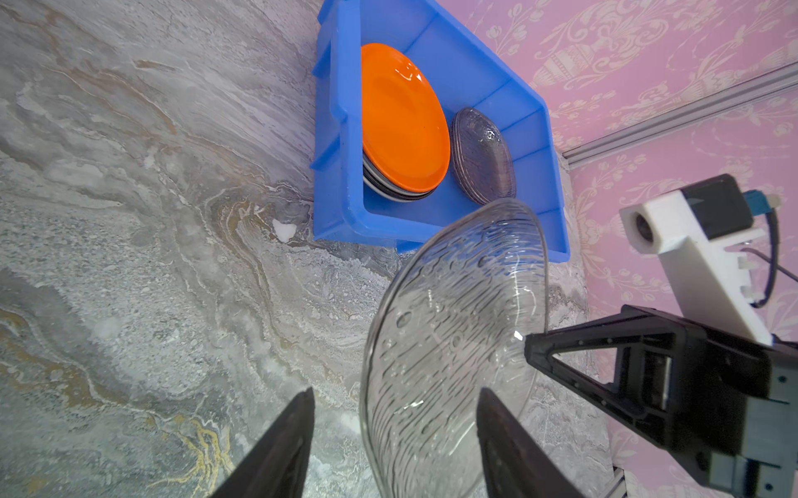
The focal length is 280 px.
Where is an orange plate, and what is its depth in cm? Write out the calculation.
Position in the image: (402, 117)
Edges: (405, 55), (406, 190)
Size in the image = √((406 - 405)² + (190 - 55)²) = 135 px
Actual size ≈ 15.0 cm
Distance from the camera = focal length × actual size / size in the image = 280 × 15.0 / 135 = 31.1 cm
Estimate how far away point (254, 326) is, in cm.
22.3
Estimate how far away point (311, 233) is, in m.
0.268
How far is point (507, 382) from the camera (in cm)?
19.3
